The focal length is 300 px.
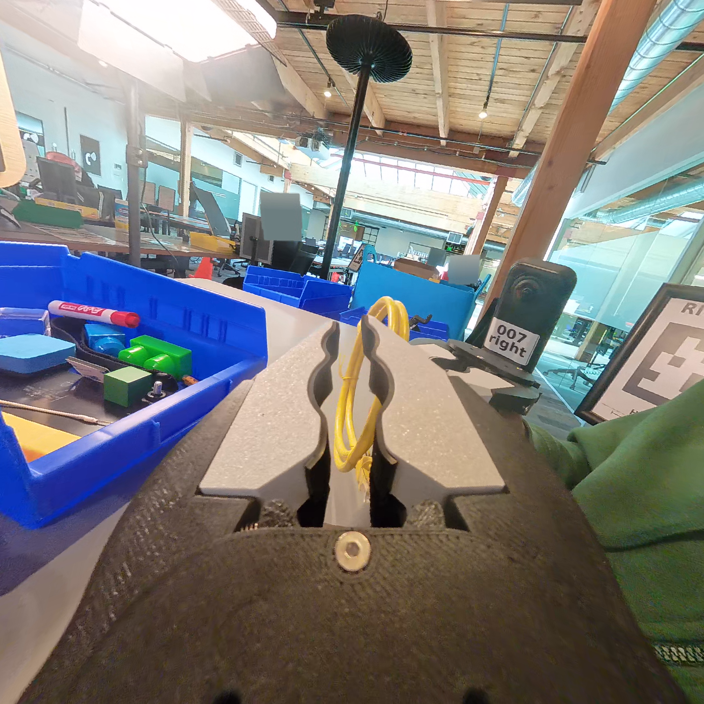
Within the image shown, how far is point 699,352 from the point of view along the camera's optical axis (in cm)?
51.2

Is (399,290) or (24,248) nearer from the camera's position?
(24,248)

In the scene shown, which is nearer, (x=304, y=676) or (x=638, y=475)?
(x=304, y=676)

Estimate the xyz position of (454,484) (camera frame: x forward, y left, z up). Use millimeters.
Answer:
(64, -22, -29)

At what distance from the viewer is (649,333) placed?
0.58m

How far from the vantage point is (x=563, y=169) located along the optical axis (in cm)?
141.8

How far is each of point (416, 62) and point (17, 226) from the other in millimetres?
4527

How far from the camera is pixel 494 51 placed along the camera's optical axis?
3274 mm

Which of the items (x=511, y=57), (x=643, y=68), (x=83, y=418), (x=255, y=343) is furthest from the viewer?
(x=511, y=57)

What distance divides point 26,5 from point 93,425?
7.17 meters

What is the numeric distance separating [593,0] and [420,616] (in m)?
3.94

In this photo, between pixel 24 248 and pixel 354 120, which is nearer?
pixel 24 248

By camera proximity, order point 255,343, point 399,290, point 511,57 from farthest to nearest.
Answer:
point 511,57
point 399,290
point 255,343

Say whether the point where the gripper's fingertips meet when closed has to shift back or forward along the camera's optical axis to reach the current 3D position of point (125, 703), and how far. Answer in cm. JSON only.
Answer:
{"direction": "back", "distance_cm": 11.6}

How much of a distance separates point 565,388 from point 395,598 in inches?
175.03

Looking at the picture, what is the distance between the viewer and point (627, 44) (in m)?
1.25

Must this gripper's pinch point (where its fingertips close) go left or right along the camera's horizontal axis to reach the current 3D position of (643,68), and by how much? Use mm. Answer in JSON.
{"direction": "right", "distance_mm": 1982}

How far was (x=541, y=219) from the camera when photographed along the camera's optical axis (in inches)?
58.75

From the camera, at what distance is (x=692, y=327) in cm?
52.7

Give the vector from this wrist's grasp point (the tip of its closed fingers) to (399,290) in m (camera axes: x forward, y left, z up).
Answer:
(0.794, -0.152, 0.180)

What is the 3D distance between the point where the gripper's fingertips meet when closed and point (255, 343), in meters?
0.20

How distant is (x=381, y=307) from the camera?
0.16 m

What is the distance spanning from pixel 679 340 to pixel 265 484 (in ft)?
2.56

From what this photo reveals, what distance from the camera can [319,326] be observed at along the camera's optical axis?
66.5cm

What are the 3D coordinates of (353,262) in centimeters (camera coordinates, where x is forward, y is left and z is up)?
(322.5, -1.4, 97.9)

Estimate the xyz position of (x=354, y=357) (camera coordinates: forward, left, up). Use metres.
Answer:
(0.172, -0.002, -0.003)

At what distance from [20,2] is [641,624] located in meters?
7.41
